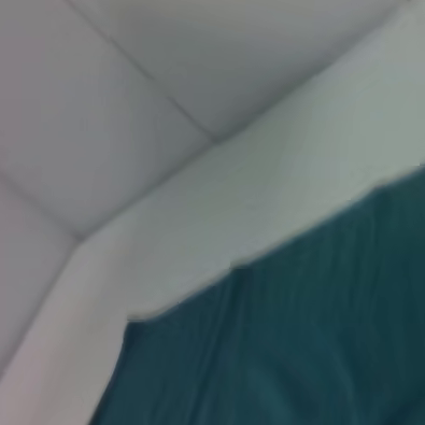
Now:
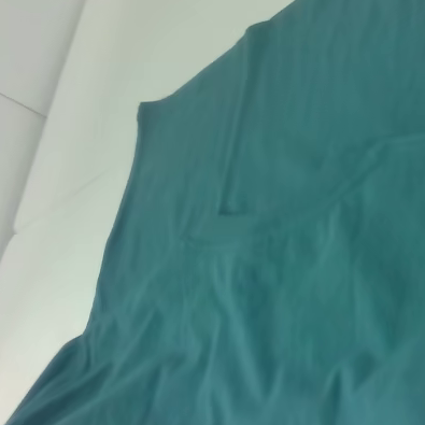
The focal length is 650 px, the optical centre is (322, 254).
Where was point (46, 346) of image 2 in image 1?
out of view
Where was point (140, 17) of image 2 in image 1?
[97, 327]
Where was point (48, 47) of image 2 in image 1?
[4, 338]
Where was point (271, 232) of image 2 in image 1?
out of view
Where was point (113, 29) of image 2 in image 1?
[70, 331]
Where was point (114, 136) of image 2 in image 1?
out of view
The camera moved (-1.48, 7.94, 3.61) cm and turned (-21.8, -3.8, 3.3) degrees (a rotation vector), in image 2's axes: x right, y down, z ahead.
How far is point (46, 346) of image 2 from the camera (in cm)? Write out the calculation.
Match in image 1: out of view, so can't triangulate
Depth by eye ~ 67.2 cm
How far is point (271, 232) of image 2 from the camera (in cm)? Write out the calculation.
Match in image 1: out of view, so can't triangulate
Depth by eye ~ 42.4 cm
